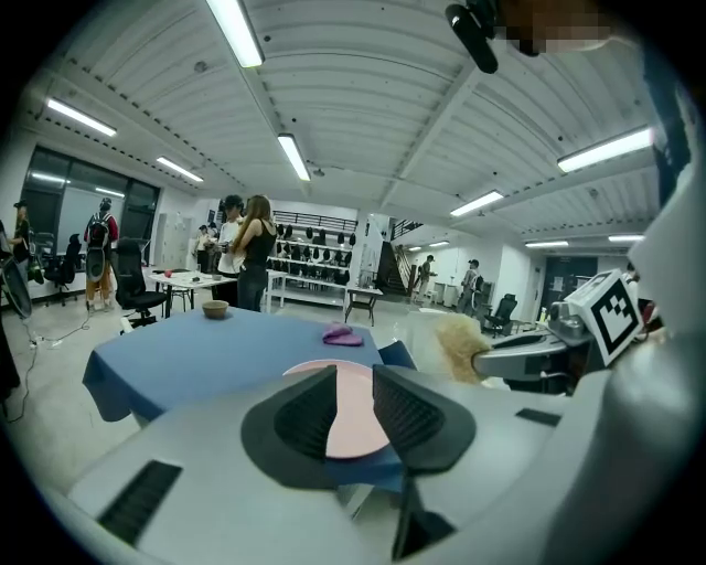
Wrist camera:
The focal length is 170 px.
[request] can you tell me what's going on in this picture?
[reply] a gripper is holding or reaching for a plate by a cloth-covered table in a big bright room, with several people standing around in the background.
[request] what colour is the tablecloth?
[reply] the tablecloth is blue.
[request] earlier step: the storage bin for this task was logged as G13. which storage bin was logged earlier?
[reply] bin G13
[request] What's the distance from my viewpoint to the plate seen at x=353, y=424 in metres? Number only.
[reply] 0.25
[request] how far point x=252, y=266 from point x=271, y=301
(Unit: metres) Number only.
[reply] 2.25
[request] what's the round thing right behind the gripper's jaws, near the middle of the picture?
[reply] a pink plate
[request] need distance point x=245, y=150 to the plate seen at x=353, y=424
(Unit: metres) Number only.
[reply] 3.62
